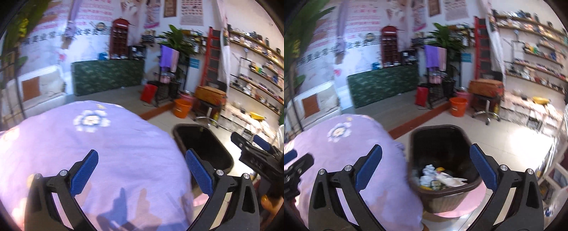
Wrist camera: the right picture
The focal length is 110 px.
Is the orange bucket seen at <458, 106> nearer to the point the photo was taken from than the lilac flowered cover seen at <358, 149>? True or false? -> False.
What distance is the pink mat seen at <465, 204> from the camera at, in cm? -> Approx. 35.1 cm.
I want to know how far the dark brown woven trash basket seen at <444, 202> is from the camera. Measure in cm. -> Approx. 23.8 cm.
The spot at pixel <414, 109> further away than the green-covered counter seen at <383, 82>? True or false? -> False.
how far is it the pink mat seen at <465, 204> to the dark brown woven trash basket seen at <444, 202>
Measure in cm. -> Approx. 22.7 cm.
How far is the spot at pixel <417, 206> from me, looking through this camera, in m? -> Approx. 0.221 m.
